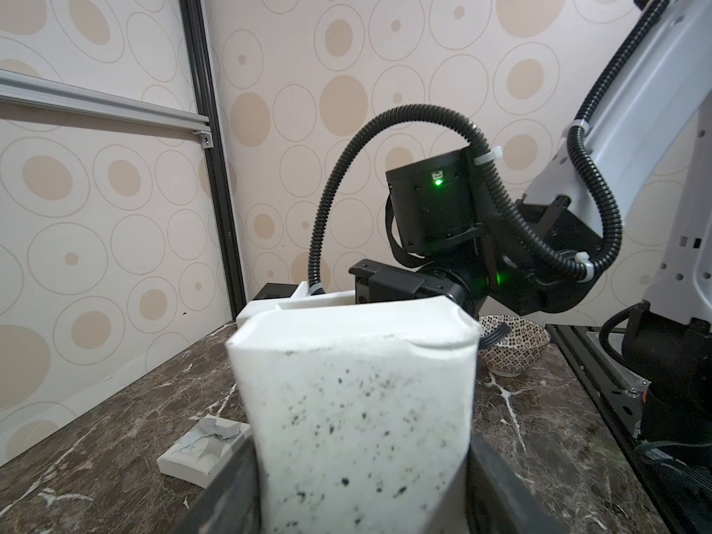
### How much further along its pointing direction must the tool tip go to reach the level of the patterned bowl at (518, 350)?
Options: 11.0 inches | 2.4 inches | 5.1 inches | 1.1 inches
11.0 inches

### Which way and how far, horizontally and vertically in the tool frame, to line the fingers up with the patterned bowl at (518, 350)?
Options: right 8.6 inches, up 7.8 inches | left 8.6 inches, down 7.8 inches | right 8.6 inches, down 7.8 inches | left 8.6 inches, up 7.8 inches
right 8.6 inches, down 7.8 inches

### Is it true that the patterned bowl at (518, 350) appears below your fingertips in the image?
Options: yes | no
no

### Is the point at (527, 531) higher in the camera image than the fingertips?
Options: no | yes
no

